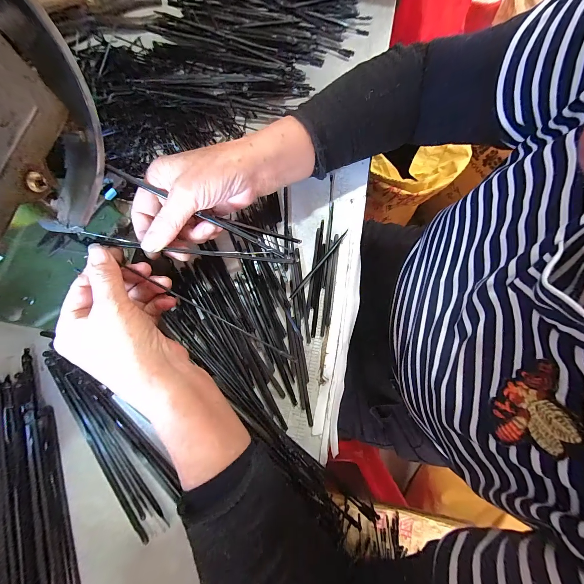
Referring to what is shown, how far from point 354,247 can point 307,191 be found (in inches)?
3.34

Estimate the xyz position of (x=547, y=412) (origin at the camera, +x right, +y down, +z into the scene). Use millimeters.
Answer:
(136, 64, 139)

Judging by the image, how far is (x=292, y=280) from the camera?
0.268 m

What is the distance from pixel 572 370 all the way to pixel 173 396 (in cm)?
23.1

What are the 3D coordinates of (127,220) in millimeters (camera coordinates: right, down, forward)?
(-154, -67, 244)

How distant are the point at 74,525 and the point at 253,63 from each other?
49.9cm

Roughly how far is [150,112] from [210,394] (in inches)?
12.94

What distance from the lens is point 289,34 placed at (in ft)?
1.131

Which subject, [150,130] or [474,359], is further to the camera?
[150,130]

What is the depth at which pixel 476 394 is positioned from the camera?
0.579ft

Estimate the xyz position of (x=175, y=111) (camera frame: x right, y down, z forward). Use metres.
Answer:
(-0.139, -0.215, 0.312)

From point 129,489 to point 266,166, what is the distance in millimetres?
306

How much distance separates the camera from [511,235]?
0.626 feet

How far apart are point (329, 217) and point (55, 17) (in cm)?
46.7

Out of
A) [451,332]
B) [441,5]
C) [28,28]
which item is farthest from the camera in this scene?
[441,5]

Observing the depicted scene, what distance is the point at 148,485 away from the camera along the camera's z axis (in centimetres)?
22.7

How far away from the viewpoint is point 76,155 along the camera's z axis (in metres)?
0.184

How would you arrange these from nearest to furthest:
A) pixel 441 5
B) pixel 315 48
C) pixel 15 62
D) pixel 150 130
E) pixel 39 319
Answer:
pixel 15 62 < pixel 39 319 < pixel 150 130 < pixel 315 48 < pixel 441 5

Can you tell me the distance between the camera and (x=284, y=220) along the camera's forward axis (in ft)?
0.950

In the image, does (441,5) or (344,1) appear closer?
(344,1)

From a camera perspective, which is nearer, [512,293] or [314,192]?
[512,293]

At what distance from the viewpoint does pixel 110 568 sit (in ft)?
0.704

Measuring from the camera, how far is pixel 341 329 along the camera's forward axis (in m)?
0.256
